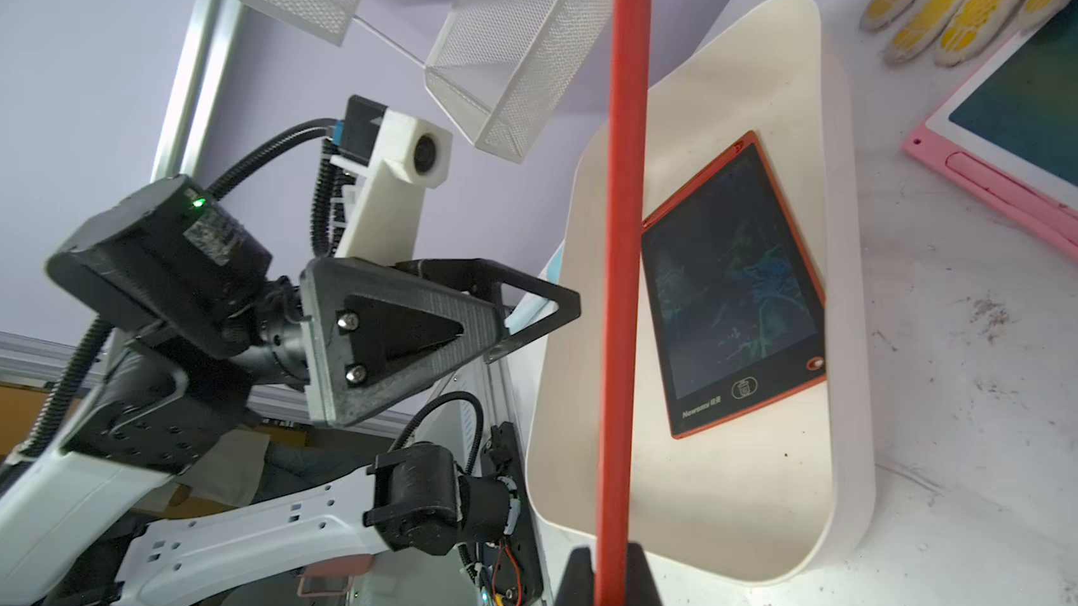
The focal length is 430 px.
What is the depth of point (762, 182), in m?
0.36
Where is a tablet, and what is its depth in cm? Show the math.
Location: (730, 277)
Opposite edges: (712, 161), (755, 409)
Size in the image = sqrt((755 - 712)^2 + (409 - 161)^2) = 252 px
True size ≈ 22.1 cm
Depth = focal length * true size / size in the image = 430 * 22.1 / 252 = 37.7 cm
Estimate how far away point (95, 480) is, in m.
0.27
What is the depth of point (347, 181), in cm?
23.2
